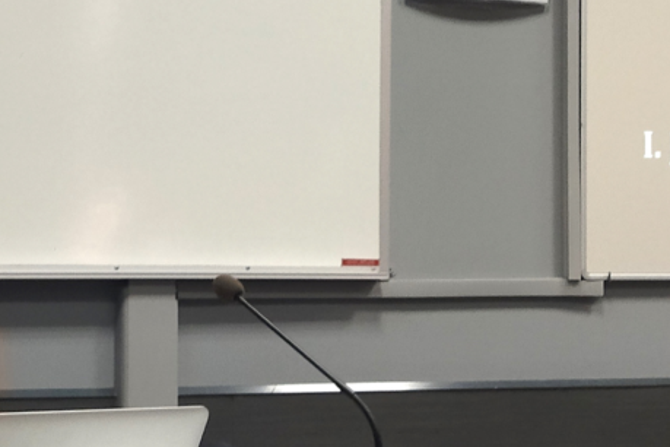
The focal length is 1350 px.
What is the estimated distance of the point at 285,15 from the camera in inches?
113

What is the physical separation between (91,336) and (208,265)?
0.28 metres

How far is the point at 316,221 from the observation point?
288cm

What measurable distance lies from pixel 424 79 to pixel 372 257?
0.41 meters

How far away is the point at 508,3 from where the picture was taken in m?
3.01

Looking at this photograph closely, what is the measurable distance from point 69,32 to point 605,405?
142 cm

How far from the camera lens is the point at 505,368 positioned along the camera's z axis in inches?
118

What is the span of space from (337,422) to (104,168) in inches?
28.7

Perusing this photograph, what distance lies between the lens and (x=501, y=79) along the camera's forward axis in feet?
9.92

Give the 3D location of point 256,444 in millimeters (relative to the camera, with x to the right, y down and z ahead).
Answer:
(-165, 465, 2845)

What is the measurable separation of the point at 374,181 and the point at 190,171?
397 mm

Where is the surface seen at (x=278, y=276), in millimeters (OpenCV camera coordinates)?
(-118, 112, 2832)

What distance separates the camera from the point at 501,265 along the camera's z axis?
9.89 feet

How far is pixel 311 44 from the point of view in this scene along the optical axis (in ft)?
9.45

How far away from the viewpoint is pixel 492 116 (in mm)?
3020

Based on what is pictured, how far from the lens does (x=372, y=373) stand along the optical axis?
2935mm

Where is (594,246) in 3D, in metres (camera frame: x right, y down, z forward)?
(0.59, 0.05, 3.02)

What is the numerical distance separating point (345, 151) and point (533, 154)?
0.45 m
